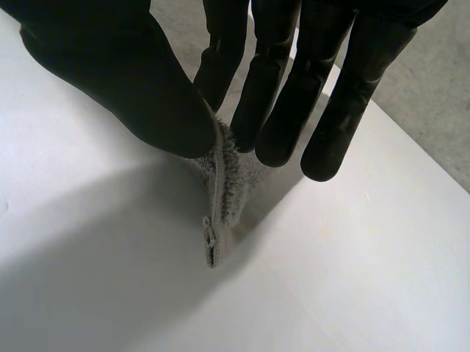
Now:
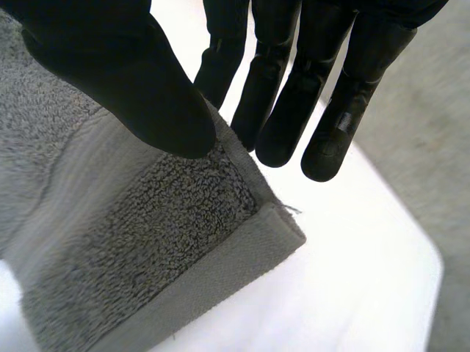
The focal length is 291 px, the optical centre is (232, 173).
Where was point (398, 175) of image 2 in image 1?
[445, 146]
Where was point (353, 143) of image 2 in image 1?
[387, 116]
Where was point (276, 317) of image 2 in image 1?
[392, 319]
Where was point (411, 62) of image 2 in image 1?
[453, 12]
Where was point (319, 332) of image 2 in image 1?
[446, 336]
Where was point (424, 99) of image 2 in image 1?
out of view
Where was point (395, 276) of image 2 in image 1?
out of view
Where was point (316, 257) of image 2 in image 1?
[404, 236]
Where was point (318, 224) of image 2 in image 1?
[391, 199]
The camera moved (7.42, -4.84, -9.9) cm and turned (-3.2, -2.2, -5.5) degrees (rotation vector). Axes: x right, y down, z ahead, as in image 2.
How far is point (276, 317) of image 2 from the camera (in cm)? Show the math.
In image 1: (392, 319)
Lens distortion: small
Corrected for the turn = (392, 319) rotated by (3.2, 2.2, 5.5) degrees = (388, 317)
Parallax in x = 388 − 276 = 112 px
Pixels from centre = 388 − 232 = 156 px
Depth = (focal length × move right − pixels from centre × move ahead) / parallax = (291 × 7.42 − 156 × (-9.9)) / 112 = (2159.22 − (-1544.4)) / 112 = 3703.62 / 112 = 33.1 cm
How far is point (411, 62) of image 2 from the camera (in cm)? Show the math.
In image 1: (453, 12)
Lens distortion: small
Corrected for the turn = (453, 12) rotated by (3.2, 2.2, 5.5) degrees = (495, 9)
Parallax in x = 495 − 411 = 84 px
Pixels from centre = 495 − 232 = 263 px
Depth = (focal length × move right − pixels from centre × move ahead) / parallax = (291 × 7.42 − 263 × (-9.9)) / 84 = (2159.22 − (-2603.7)) / 84 = 4762.92 / 84 = 56.7 cm
